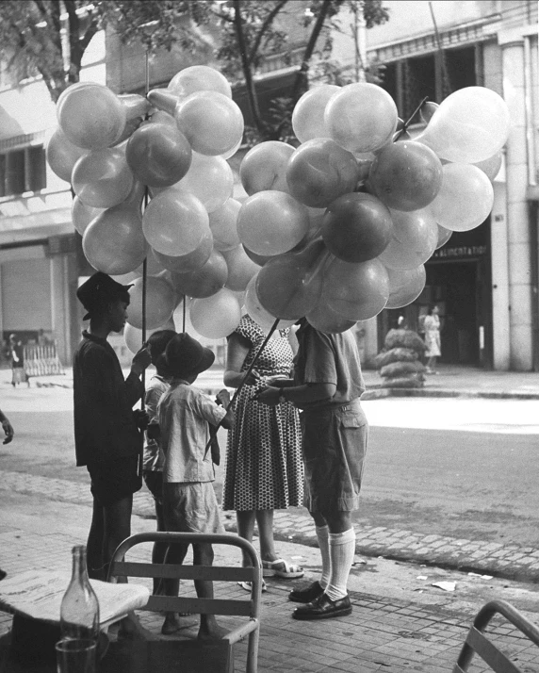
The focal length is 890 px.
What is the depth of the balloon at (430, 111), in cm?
432.0
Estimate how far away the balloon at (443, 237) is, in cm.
436.5
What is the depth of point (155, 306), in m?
4.691
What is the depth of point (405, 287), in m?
4.344
